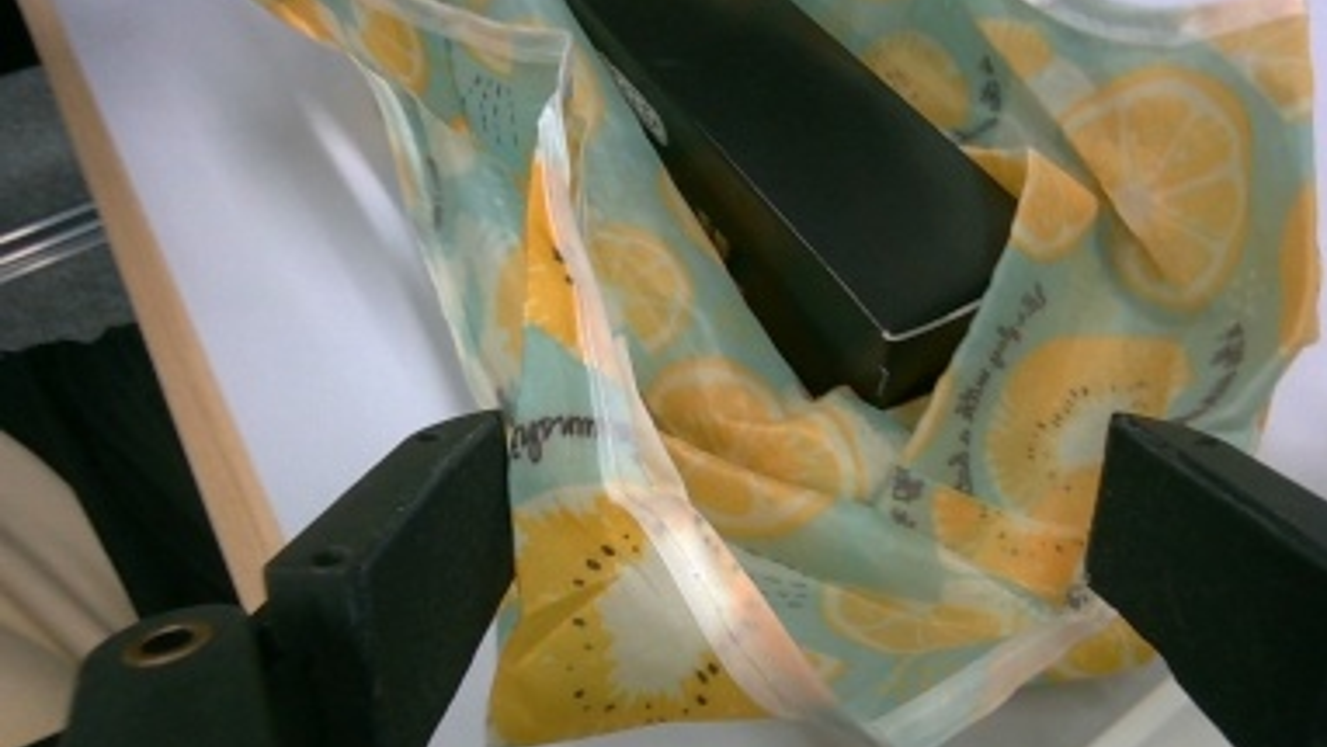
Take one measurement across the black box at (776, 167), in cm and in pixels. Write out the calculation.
True size: about 5.3 cm
Endpoints: (702, 215), (893, 94)
Apparent size = sqrt((893 - 702)^2 + (215 - 94)^2) = 226 px
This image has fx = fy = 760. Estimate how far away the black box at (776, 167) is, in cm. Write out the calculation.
Depth = focal length * true size / apparent size = 760 * 5.3 / 226 = 17.8 cm
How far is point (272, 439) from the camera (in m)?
0.190
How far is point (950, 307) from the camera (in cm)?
14.9
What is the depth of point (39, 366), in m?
0.293
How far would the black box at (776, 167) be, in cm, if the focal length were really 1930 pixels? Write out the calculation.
Depth = focal length * true size / apparent size = 1930 * 5.3 / 226 = 45.3 cm
